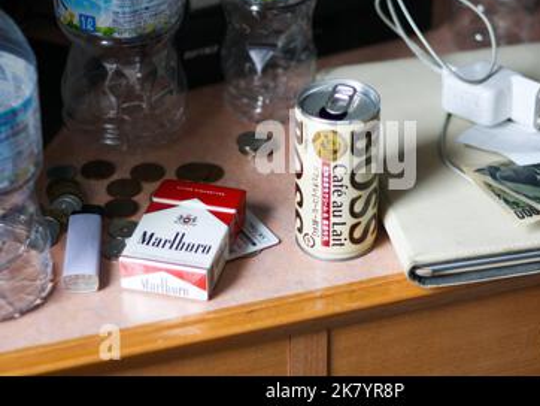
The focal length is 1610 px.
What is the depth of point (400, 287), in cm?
96.8
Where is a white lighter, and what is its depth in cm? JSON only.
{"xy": [84, 250], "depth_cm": 96.8}
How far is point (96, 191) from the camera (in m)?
1.029
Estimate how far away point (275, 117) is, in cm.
111.5
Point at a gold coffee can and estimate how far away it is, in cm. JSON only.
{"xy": [336, 169], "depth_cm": 93.9}
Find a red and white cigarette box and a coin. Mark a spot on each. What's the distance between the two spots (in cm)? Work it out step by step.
Red and white cigarette box: pixel (182, 239), depth ~ 95.9 cm
Coin: pixel (200, 172), depth ~ 105.1 cm
Difference across the image ~ 4.0 cm
Depth difference = 105.1 - 95.9 = 9.2 cm
Total distance = sqrt(difference across the image**2 + depth difference**2) = sqrt(4.0**2 + 9.2**2) = 10.0 cm
